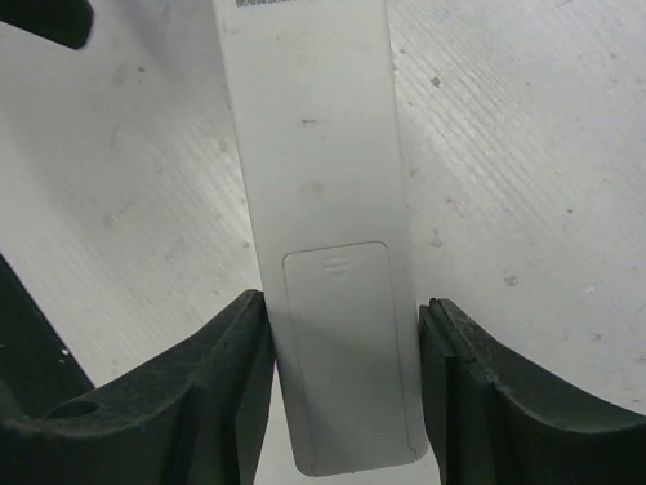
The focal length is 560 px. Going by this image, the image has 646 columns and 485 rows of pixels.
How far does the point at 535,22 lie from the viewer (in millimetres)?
237

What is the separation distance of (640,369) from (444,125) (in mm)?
135

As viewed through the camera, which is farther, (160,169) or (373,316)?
(160,169)

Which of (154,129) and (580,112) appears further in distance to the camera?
(154,129)

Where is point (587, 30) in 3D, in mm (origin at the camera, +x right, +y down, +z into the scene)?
(114, -91, 232)

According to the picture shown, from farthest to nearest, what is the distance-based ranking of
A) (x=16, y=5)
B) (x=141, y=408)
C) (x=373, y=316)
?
(x=16, y=5), (x=373, y=316), (x=141, y=408)

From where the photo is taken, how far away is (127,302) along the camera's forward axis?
0.926 ft

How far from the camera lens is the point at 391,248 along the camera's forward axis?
126 mm

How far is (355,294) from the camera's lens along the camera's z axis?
12.9 centimetres

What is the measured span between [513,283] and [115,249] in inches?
7.53

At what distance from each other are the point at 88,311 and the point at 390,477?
168 millimetres

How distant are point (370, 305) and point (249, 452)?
4.2 cm

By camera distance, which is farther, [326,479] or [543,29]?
[326,479]

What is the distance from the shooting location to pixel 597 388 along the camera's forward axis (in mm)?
235

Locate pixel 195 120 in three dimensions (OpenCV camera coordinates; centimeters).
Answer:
(-6.1, -5.8, 27.2)

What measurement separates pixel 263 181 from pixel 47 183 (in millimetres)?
212

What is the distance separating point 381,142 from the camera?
120 millimetres

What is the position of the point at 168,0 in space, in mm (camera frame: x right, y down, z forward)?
(-74, -117, 273)

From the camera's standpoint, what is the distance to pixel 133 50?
278 mm

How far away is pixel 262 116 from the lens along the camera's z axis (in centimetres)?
11.8

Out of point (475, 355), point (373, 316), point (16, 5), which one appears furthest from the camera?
point (16, 5)

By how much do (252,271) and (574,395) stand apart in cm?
20.1

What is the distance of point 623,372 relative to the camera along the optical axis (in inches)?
9.16
